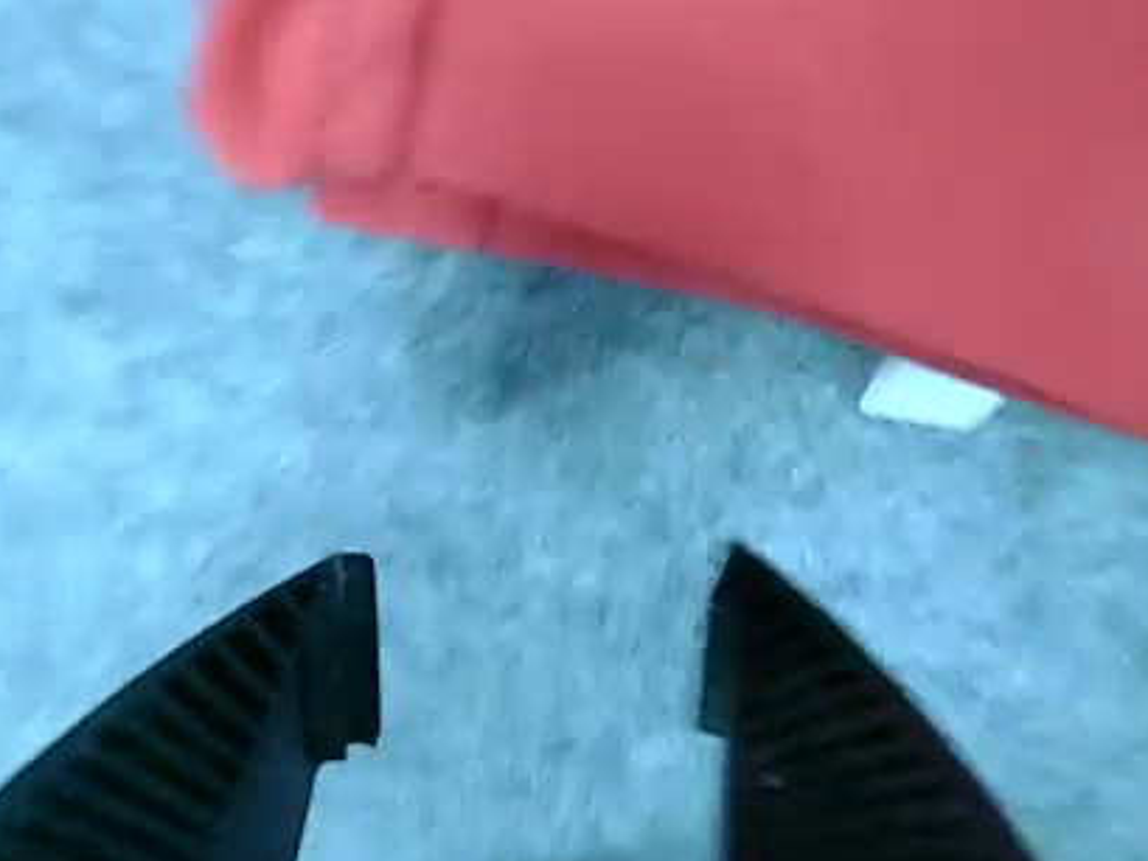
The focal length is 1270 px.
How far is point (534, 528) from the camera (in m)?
0.17
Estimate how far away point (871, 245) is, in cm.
13.8
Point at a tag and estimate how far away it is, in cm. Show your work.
Position in the image: (930, 394)
Opposite edges: (868, 383), (995, 409)
Span in pixels = sqrt((995 - 868)**2 + (409 - 383)**2) = 130 px
Physical span ~ 1.7 cm
Depth = focal length * physical span / span in pixels = 1270 * 1.7 / 130 = 16.6 cm
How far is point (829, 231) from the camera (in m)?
0.14
